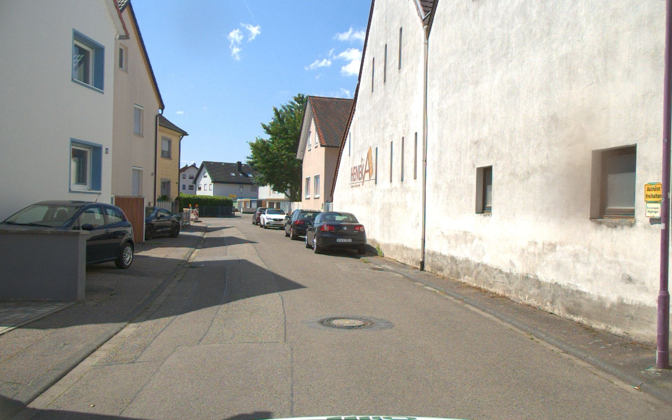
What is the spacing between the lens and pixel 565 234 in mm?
8513

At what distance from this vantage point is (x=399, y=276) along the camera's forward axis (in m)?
13.4

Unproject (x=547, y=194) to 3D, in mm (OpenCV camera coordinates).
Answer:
(3299, -190, 9039)

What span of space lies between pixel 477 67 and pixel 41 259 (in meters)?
8.76

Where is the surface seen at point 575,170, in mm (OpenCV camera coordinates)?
(3429, -498, 8298)

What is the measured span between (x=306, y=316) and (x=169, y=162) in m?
35.9

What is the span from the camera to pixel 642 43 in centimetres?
700

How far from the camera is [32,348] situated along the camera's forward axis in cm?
604

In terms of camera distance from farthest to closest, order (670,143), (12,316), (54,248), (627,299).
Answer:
(54,248) → (12,316) → (627,299) → (670,143)

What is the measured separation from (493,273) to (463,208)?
1850 mm

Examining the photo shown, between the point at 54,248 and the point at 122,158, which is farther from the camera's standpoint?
the point at 122,158

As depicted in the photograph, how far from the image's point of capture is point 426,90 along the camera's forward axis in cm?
1460

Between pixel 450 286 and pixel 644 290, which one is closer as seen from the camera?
pixel 644 290

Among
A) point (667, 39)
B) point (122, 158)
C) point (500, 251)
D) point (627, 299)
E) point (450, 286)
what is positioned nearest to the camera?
point (667, 39)

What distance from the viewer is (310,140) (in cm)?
3828

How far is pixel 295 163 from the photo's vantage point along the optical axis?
162 feet

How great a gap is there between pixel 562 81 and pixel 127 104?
22860mm

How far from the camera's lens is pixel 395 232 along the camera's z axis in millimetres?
17412

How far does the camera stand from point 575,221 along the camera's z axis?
8.28 meters

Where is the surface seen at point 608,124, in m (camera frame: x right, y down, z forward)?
(3.59, -1.05, 7.61)

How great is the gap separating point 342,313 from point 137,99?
23.1 meters

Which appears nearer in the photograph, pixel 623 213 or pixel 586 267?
pixel 623 213

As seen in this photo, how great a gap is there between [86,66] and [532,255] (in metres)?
14.1
